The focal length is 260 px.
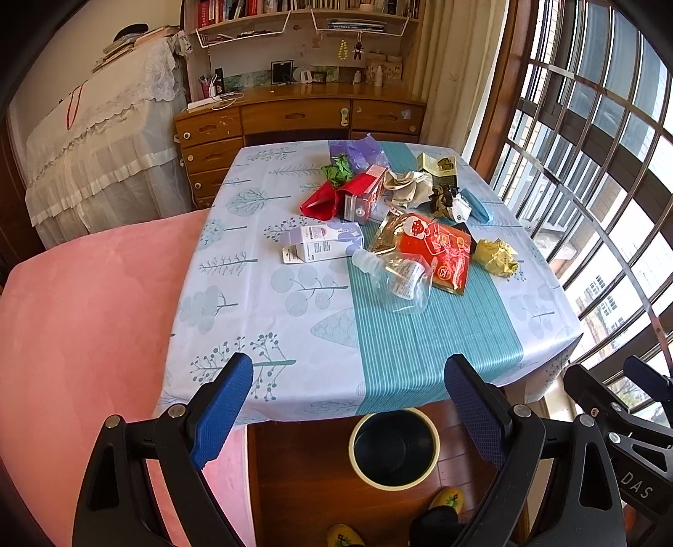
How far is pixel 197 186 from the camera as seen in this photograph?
43.73 inches

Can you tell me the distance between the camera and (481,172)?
3.021 ft

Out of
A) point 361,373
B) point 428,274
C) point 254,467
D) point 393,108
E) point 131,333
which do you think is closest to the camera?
point 361,373

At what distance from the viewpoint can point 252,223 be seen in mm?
408

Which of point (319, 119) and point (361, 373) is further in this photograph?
point (319, 119)

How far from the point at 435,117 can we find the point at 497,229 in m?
0.705

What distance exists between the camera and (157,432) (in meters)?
0.056

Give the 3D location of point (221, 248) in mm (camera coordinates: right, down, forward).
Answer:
(-198, -64, 369)

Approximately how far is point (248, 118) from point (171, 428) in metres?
1.210

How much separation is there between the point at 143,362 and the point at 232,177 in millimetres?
436

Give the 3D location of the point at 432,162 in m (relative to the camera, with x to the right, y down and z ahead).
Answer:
(0.174, -0.260, 0.466)

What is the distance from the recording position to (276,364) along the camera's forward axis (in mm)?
268

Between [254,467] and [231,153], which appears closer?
[254,467]

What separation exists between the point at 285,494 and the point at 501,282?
860 millimetres

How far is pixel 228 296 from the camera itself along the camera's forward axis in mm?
318

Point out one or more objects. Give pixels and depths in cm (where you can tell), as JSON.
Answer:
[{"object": "pink bed", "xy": [84, 320]}, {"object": "tabletop", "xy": [253, 303], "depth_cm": 31.4}]

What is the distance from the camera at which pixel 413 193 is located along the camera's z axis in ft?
1.424

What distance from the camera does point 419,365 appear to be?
0.277 m
